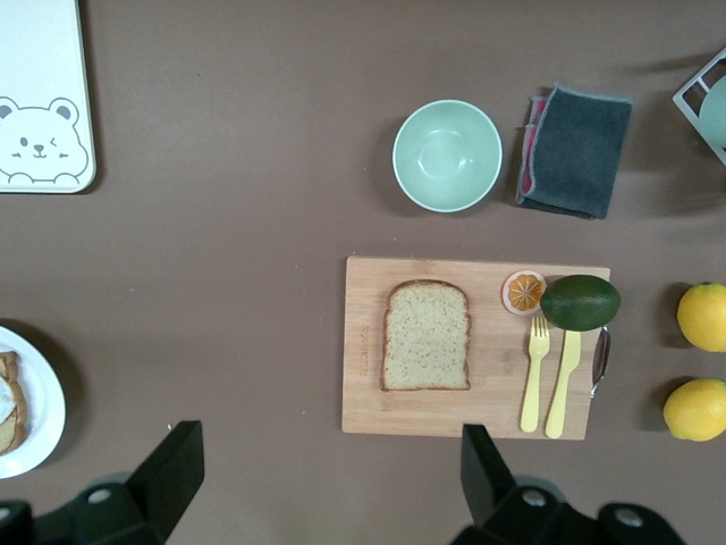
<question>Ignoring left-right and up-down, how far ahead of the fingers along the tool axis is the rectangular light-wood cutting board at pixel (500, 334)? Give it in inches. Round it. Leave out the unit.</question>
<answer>15</answer>
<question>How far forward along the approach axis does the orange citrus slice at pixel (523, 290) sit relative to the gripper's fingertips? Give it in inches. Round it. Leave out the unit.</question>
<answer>15</answer>
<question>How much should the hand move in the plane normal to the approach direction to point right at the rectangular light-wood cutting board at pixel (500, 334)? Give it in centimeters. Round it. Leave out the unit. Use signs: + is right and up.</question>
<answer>[19, -6]</answer>
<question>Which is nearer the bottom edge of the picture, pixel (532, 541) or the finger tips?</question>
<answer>Pixel (532, 541).</answer>
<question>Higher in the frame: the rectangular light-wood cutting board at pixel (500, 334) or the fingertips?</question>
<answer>The rectangular light-wood cutting board at pixel (500, 334).</answer>
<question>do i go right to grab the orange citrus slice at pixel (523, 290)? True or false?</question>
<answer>True.</answer>
